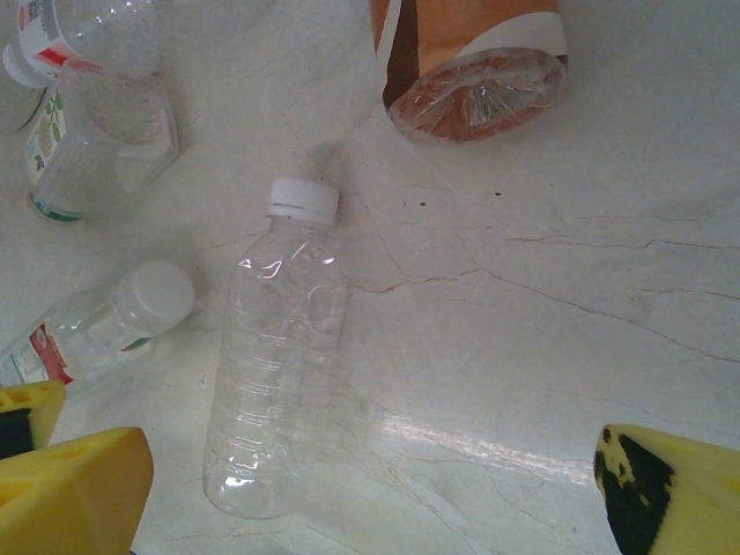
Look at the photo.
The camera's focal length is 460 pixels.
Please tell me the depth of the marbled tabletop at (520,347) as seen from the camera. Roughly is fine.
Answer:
18 cm
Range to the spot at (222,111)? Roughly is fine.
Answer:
27 cm
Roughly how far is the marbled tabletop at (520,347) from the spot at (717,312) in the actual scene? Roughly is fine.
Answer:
7 cm
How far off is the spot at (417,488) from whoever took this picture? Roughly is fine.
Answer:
22 cm
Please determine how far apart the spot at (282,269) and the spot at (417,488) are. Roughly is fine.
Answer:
12 cm
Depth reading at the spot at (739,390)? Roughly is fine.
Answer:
15 cm
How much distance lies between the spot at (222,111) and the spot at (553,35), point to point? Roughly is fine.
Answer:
20 cm
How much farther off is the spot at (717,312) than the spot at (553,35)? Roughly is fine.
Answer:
2 cm
